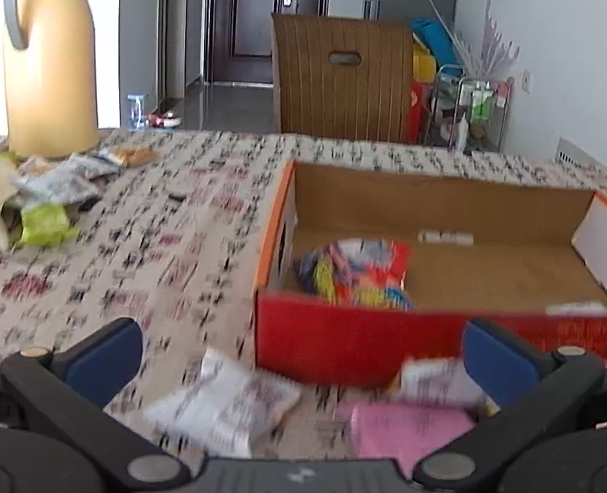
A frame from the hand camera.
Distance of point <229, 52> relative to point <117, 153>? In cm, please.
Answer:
About 429.5 centimetres, straight-line.
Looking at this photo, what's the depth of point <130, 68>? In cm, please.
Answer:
It's roughly 276.7 centimetres from the lens.
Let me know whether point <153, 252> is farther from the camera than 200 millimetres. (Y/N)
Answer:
Y
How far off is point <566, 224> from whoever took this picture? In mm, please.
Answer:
The camera is 479 millimetres from point <566, 224>.
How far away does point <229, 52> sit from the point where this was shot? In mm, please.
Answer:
Estimated at 4528 millimetres.
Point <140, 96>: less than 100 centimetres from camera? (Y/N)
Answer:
N
